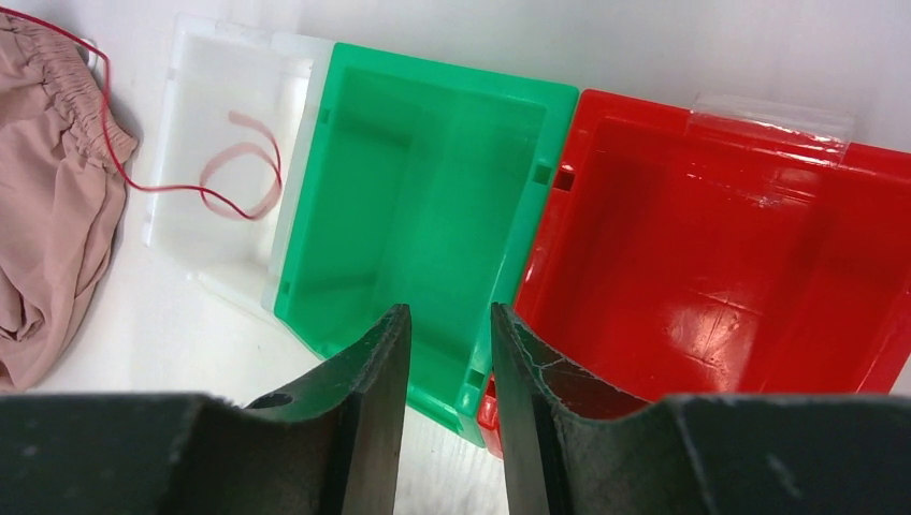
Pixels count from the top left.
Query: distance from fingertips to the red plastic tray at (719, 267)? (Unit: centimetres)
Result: Around 15.2 centimeters
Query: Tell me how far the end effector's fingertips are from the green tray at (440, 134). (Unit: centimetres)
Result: Around 16.2 centimeters
